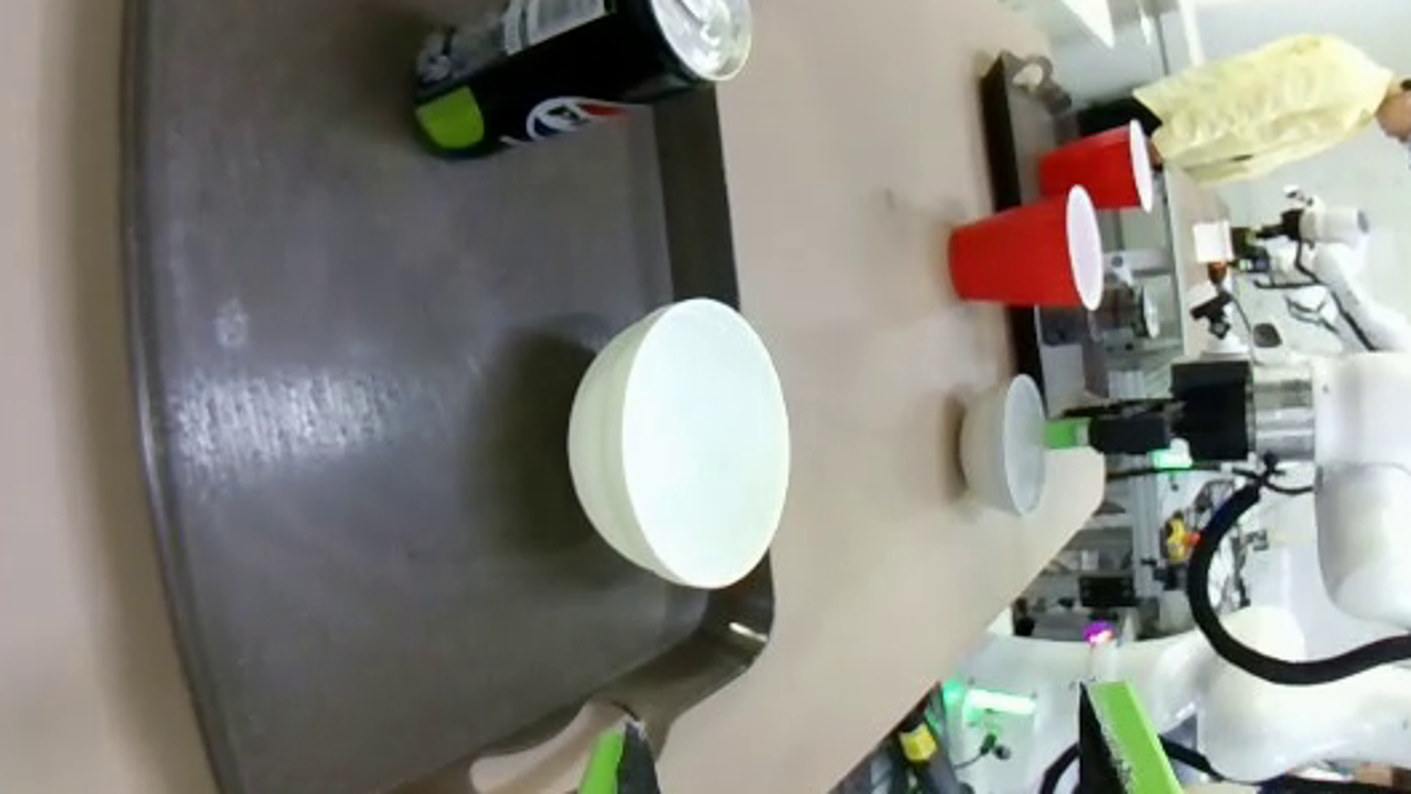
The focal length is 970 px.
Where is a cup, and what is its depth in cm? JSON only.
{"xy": [1035, 255], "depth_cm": 69.5}
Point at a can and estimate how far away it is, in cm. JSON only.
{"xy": [645, 28], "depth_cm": 26.7}
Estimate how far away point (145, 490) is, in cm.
23.1
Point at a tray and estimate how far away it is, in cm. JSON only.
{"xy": [372, 322], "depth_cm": 31.1}
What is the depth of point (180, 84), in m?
0.243
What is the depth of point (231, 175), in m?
0.262
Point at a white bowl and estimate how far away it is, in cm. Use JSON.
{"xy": [680, 423], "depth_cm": 36.9}
